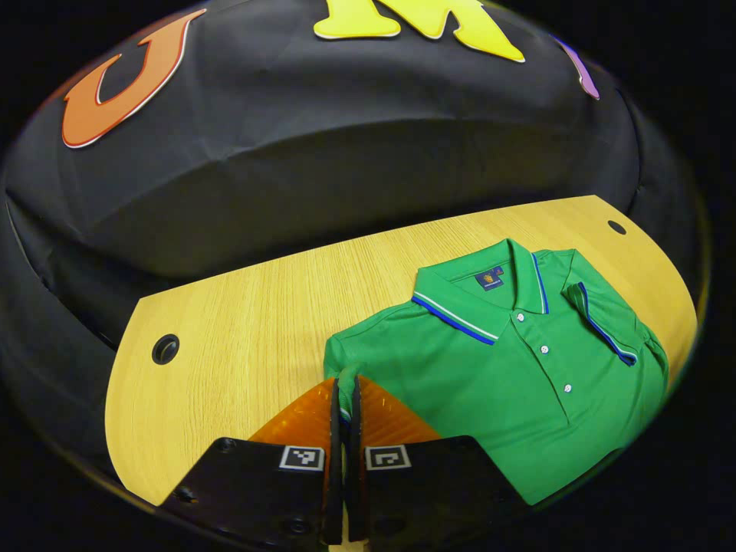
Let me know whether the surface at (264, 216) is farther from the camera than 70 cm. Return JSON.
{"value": false}
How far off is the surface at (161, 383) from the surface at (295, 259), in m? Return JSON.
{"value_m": 0.268}
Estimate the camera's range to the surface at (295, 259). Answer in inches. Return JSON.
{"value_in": 13.2}
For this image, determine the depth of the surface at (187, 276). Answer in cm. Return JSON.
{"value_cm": 33.6}
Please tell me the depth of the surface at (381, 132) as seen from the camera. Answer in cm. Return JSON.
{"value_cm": 25.3}
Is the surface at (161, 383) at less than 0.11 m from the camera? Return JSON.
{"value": false}
